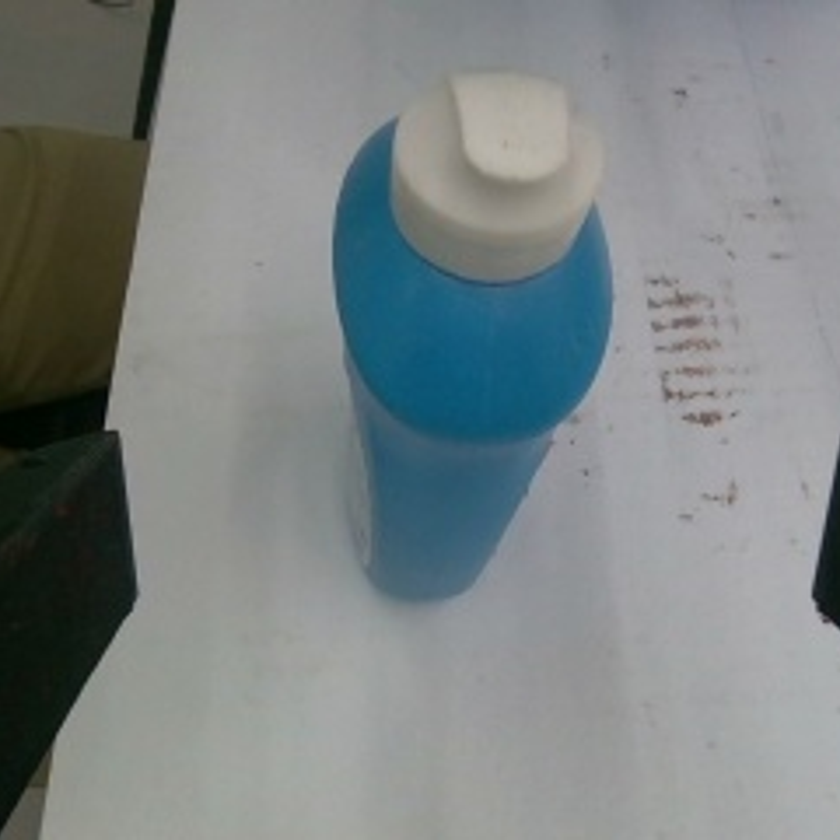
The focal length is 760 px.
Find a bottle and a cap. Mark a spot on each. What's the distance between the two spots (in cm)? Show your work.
Bottle: pixel (470, 250), depth ≈ 11.6 cm
Cap: pixel (498, 159), depth ≈ 10.4 cm
Difference across the image ≈ 1.0 cm
Depth difference = 11.6 - 10.4 = 1.2 cm
Total distance = √(difference across the image² + depth difference²) = √(1.0² + 1.2²) = 1.6 cm
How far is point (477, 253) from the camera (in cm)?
11.6
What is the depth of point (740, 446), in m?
0.308
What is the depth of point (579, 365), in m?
0.135
